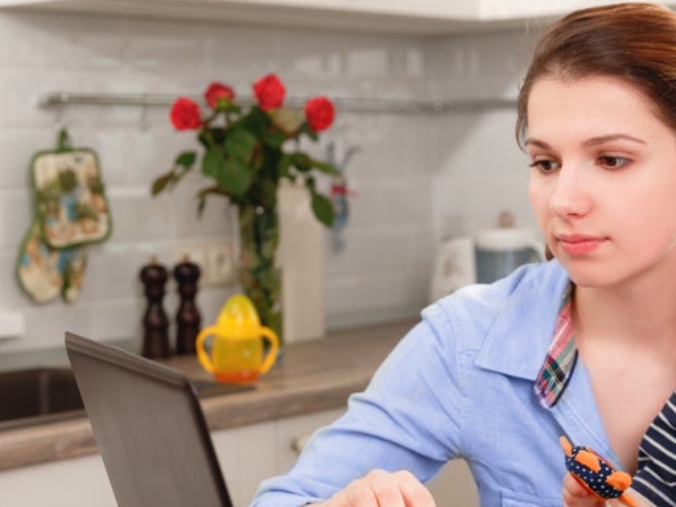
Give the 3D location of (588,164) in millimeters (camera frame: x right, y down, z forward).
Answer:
(262, -93, 1541)

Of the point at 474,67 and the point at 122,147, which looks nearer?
the point at 122,147

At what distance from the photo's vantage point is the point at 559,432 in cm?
171

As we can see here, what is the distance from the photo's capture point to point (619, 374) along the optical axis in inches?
67.8

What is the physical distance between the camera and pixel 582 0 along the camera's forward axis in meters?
3.18

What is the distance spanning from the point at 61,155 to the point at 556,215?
1656 millimetres

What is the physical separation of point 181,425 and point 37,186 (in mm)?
1919

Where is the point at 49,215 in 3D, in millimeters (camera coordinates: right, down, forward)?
(-573, -75, 2947)

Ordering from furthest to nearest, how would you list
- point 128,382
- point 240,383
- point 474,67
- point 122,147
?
point 474,67, point 122,147, point 240,383, point 128,382

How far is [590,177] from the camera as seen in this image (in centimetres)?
153

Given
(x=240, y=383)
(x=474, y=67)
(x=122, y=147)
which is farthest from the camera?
(x=474, y=67)

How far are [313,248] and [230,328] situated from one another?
66 centimetres

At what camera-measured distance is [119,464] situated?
1.24m

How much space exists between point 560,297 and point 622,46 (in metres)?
0.32

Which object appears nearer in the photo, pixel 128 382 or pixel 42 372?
pixel 128 382

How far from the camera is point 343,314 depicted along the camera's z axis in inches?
143

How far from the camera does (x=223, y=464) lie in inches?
98.8

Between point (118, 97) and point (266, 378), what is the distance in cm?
73

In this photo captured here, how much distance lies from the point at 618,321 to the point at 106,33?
1684 millimetres

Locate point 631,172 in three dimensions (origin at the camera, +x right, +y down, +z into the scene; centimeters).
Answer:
(31, -9, 155)

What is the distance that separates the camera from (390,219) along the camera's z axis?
149 inches

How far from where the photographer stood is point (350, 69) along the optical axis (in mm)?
3646
